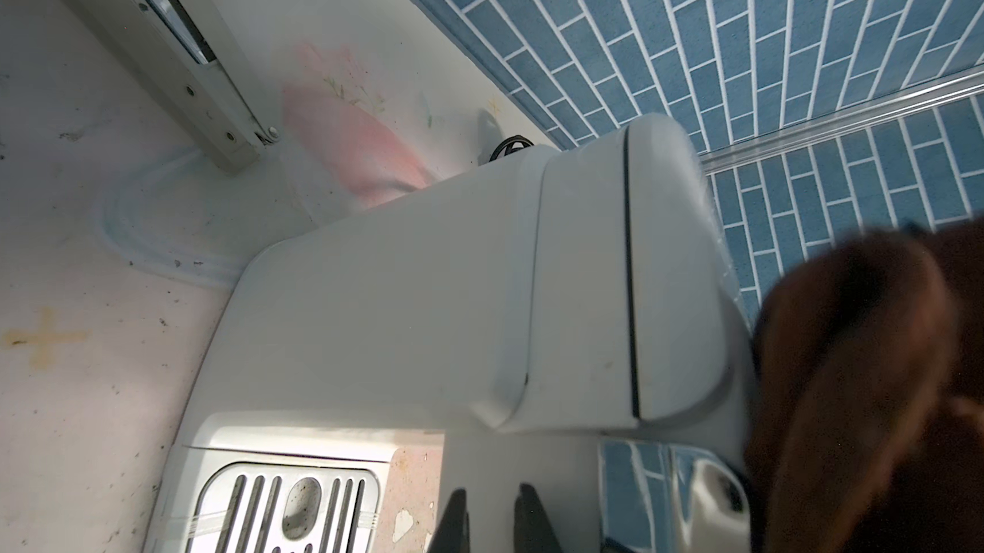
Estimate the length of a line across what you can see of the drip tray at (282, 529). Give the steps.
Physical size ≈ 10.1 cm
Edge pixels: (190, 527), (374, 527)
Size in pixels = 374 − 190 = 184 px
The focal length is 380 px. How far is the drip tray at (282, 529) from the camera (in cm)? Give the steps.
Depth = focal length × physical size / size in pixels = 380 × 10.1 / 184 = 20.9 cm
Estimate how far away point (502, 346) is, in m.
0.10
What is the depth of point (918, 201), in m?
0.64
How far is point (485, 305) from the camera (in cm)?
11.2
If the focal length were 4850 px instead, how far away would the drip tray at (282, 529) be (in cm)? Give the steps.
Depth = focal length × physical size / size in pixels = 4850 × 10.1 / 184 = 266.2 cm
